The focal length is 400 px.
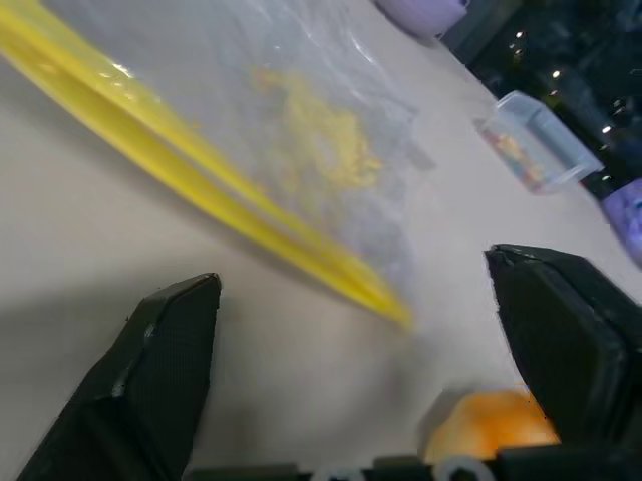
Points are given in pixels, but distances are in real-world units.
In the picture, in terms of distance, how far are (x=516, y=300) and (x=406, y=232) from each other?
0.104 meters

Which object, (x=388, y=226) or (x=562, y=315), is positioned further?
(x=388, y=226)

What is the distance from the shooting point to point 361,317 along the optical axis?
143 mm

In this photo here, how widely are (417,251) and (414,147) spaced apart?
8.8 centimetres

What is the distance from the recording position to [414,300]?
16.4 centimetres

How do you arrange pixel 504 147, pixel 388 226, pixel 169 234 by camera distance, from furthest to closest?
1. pixel 504 147
2. pixel 388 226
3. pixel 169 234

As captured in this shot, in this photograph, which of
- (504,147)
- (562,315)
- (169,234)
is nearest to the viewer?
(562,315)

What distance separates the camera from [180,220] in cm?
11.6

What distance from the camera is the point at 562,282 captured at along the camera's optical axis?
70 millimetres

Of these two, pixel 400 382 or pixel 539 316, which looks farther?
pixel 400 382

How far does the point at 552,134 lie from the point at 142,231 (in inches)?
17.06

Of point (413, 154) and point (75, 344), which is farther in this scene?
point (413, 154)

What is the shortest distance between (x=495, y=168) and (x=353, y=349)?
26.7 centimetres

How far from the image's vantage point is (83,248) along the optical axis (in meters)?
0.097

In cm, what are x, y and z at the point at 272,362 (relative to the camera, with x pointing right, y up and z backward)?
(-1.2, -3.4, -11.0)

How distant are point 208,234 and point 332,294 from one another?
0.158ft

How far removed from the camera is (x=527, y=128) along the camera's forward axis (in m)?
0.416

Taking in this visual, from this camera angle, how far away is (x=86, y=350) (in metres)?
0.085

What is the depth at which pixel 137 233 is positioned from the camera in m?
0.107

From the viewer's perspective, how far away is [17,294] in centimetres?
8.3

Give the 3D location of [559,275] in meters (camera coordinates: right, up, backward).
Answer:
(0.045, -0.006, -0.072)

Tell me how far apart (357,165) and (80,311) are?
0.140 m

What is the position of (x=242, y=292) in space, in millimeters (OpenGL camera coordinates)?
(-22, -15, -118)
